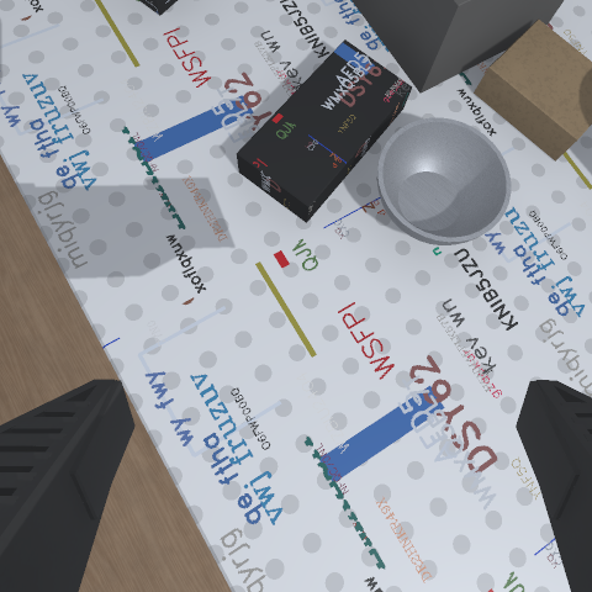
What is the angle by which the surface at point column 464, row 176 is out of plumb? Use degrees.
42
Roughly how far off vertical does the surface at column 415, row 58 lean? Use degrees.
0
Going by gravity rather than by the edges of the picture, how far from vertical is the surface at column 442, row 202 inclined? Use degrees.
90
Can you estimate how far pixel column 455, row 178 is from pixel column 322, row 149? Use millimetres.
94
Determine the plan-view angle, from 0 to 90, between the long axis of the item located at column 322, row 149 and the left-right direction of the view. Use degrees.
52
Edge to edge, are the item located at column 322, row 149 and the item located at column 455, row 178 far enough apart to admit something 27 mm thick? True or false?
false
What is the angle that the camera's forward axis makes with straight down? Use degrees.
15
